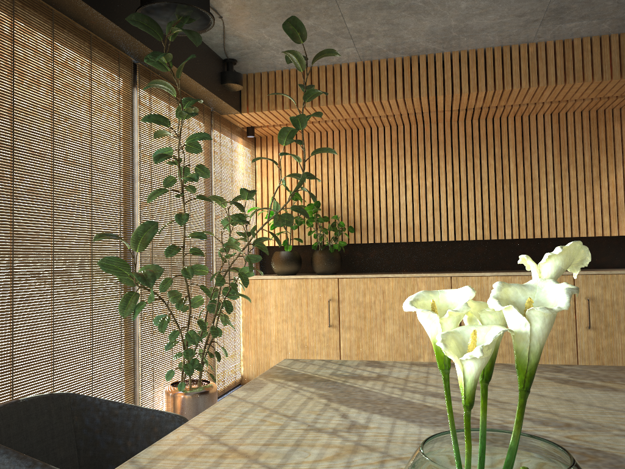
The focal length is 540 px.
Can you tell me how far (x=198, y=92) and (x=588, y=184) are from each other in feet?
14.4

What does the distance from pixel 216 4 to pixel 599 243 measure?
490cm

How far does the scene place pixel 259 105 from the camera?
586cm

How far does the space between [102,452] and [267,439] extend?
100 centimetres

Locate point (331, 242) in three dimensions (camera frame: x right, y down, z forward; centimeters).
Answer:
(22, 9, 641)

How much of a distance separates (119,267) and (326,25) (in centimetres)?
270

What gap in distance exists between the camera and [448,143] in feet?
21.3

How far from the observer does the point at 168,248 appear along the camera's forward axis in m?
4.05

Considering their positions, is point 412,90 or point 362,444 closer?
point 362,444

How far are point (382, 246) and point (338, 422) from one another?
16.9 ft

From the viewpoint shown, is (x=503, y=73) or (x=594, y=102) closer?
(x=503, y=73)

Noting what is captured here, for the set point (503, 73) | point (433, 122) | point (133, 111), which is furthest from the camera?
point (433, 122)

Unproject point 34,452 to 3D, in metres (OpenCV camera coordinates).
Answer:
(-1.06, 0.83, 2.07)

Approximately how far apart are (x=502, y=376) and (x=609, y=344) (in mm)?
3806

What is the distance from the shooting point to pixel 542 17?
4.67 m

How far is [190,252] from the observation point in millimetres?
4249

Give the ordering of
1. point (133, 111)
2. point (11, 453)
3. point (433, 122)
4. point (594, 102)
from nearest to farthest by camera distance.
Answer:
1. point (11, 453)
2. point (133, 111)
3. point (594, 102)
4. point (433, 122)

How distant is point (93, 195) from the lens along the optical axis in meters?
3.75

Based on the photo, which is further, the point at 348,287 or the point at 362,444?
the point at 348,287

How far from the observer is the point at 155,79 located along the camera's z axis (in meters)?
4.63

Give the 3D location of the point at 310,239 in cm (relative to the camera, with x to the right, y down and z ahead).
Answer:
(-3, 7, 684)

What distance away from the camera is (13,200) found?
9.97ft

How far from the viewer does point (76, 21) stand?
11.8ft
